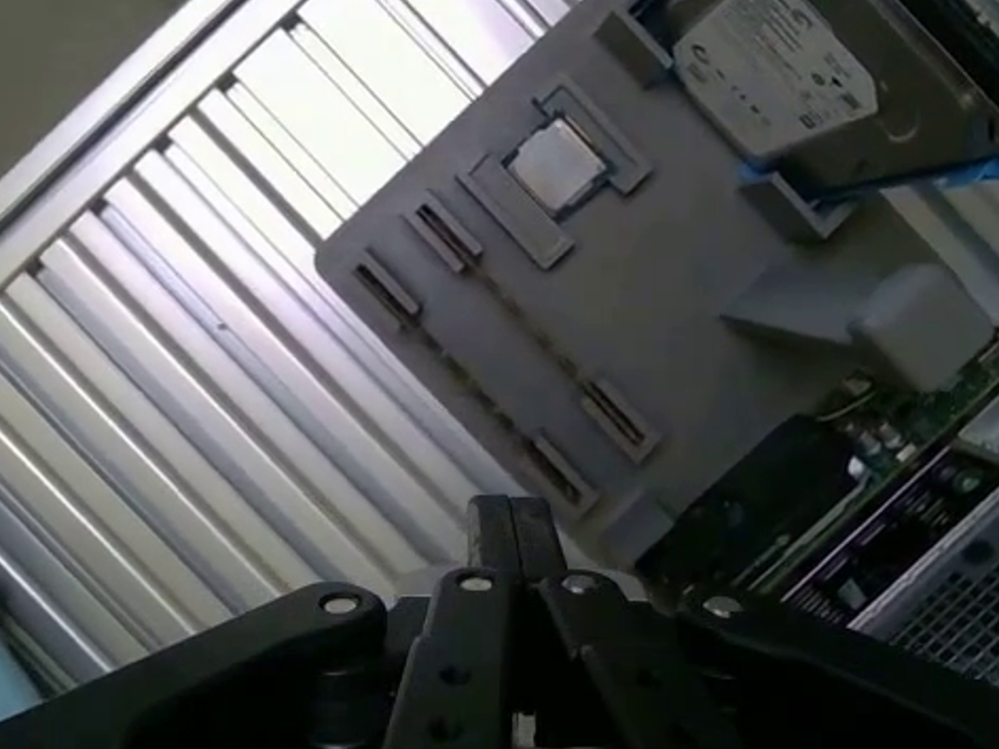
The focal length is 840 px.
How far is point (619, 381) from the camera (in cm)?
36.7
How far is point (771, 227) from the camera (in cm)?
36.7
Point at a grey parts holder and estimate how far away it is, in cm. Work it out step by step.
Location: (549, 265)
Edge pixels: (462, 421), (740, 163)
Apparent span = √((740 - 462)² + (421 - 163)²) = 379 px
Physical span ≈ 16.6 cm
Distance = focal length × physical span / apparent span = 840 × 16.6 / 379 = 36.8 cm
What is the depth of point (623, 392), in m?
0.367
